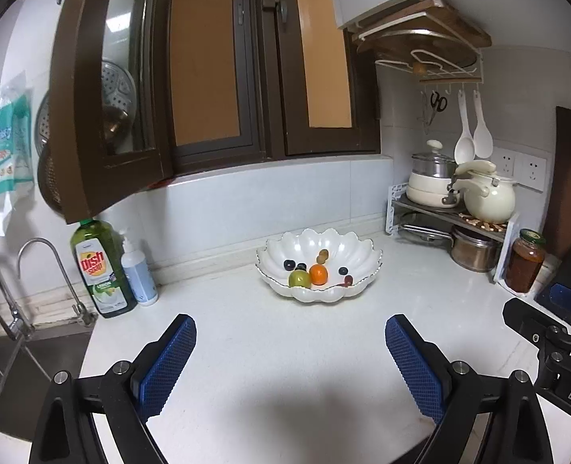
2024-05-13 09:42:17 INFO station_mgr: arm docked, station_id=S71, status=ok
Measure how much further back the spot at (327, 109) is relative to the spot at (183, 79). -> 4.9 in
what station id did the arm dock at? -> S71
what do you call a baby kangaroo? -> A joey
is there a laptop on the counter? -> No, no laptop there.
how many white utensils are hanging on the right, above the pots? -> Two white utensils are hanging there.
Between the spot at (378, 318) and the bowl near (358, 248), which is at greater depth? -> The bowl near (358, 248)
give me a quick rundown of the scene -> It's a kitchen with a white countertop, a sink on the left and dark-framed cabinets on the wall. A scalloped white dish of fruit sits near the back wall, with bottles by the sink and cookware on a small rack to the right. Black and blue gripper parts show along the bottom of the view.
